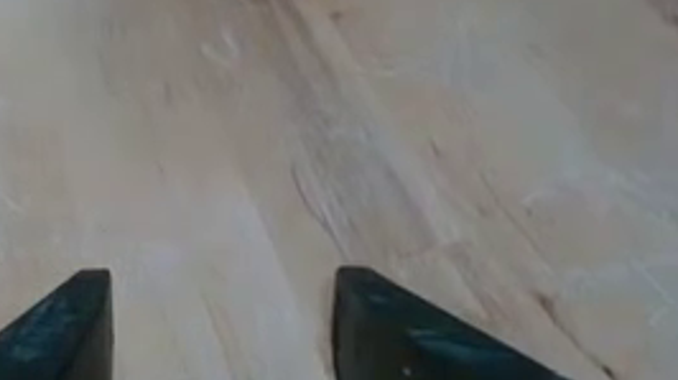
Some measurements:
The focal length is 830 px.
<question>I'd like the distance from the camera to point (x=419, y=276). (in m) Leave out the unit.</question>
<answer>0.201</answer>
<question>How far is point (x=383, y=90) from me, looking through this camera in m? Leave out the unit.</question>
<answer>0.238</answer>
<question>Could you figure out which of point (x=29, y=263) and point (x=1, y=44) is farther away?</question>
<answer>point (x=1, y=44)</answer>
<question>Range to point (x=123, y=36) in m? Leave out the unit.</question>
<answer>0.246</answer>
